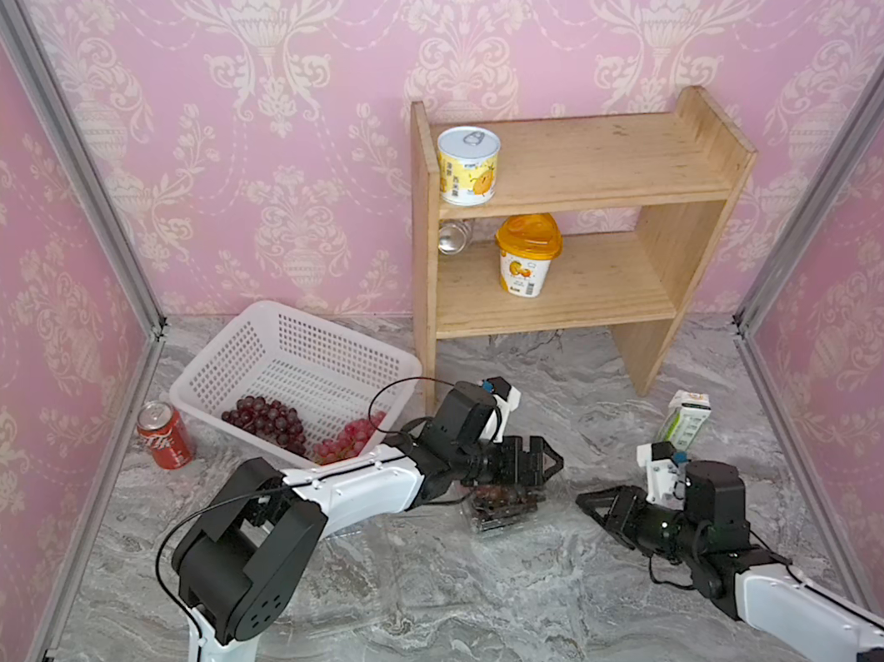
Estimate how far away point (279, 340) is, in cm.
114.3
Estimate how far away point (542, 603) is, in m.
0.878
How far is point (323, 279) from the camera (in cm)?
118.8
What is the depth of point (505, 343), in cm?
119.3
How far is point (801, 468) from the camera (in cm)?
105.7
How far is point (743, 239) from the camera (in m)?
1.121
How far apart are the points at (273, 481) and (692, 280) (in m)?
0.670
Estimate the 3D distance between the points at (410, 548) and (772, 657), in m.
0.514
